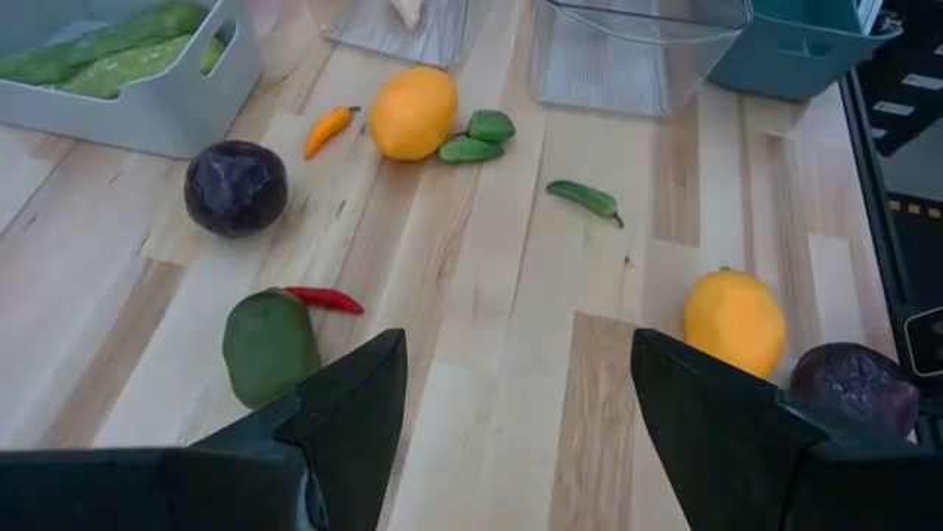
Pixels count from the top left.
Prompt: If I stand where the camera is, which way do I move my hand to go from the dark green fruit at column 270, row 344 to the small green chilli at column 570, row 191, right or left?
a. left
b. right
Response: b

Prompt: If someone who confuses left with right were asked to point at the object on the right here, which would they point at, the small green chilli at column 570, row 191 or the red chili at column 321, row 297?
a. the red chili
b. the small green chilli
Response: a

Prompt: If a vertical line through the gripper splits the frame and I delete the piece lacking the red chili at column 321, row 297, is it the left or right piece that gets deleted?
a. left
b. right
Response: b

